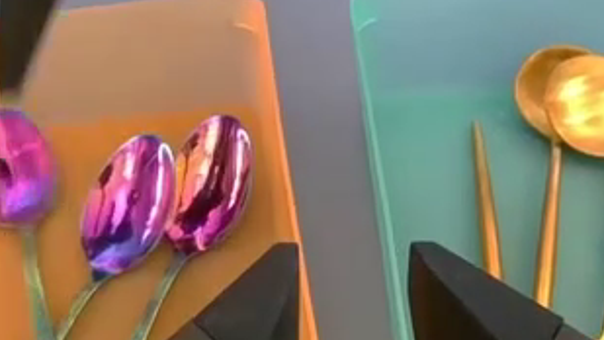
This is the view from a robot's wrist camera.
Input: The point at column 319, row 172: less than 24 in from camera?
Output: Yes
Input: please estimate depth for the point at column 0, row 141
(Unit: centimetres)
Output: Its depth is about 29.3 cm.
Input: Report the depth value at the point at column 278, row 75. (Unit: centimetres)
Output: The camera is 37.2 cm from the point at column 278, row 75.
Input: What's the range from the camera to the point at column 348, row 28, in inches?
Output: 15.6 in from the camera.
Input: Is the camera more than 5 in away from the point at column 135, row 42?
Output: Yes
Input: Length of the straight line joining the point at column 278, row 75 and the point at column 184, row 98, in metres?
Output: Roughly 0.063 m.
